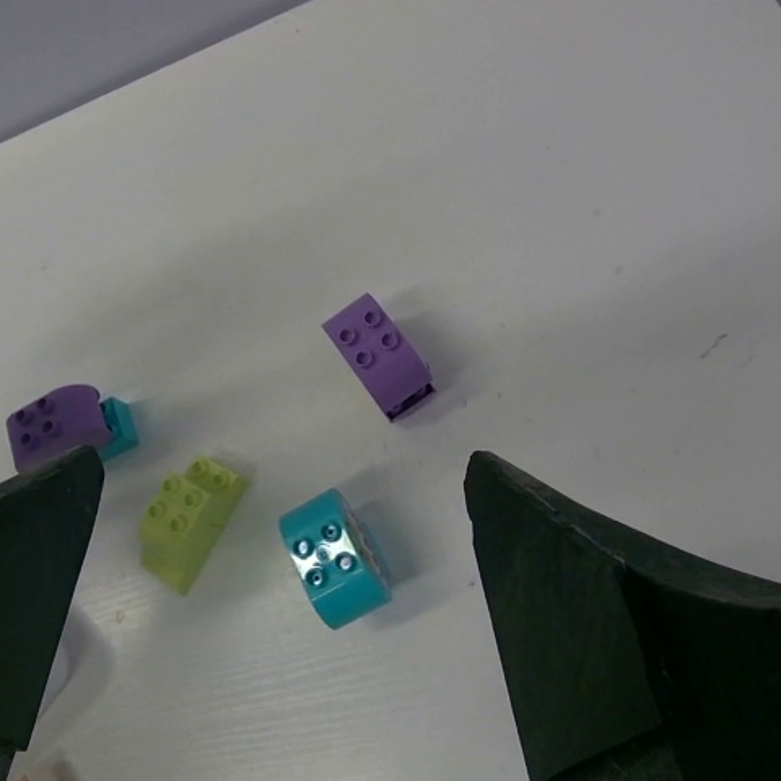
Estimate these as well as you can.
After a horizontal mirror of the image, is the teal brick seen at (334, 558) found to the left or right of the lime brick seen at (192, 516)?
Left.

To drag the teal brick seen at (334, 558) away from the lime brick seen at (192, 516), should I pull it rightward in the picture?
Yes.

